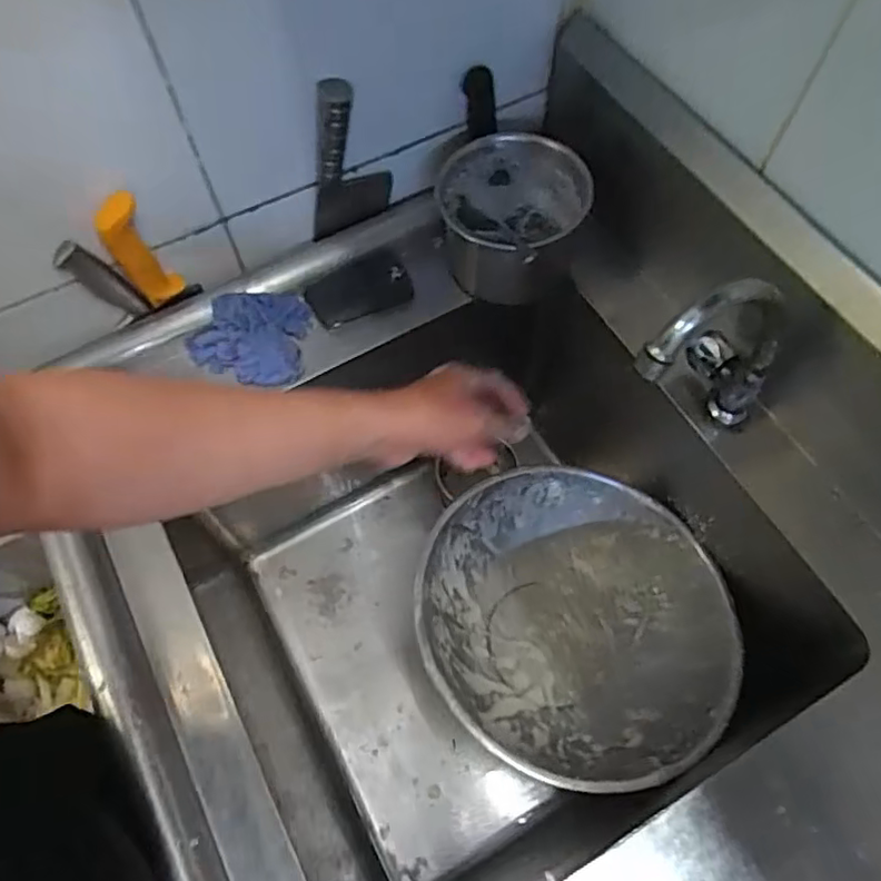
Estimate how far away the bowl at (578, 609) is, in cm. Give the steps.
Endpoints: (415, 632), (741, 632)
Actual size ≈ 36.8 cm
Size in the image = 741 - 415 = 326 px
Focal length ≈ 670 px
Distance from the camera = focal length * actual size / size in the image = 670 * 36.8 / 326 = 75.6 cm
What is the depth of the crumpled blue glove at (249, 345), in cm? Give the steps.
Endpoints: (187, 338), (304, 337)
Actual size ≈ 12.3 cm
Size in the image = sqrt((304 - 187)^2 + (338 - 337)^2) = 117 px
Distance from the camera = focal length * actual size / size in the image = 670 * 12.3 / 117 = 70.4 cm
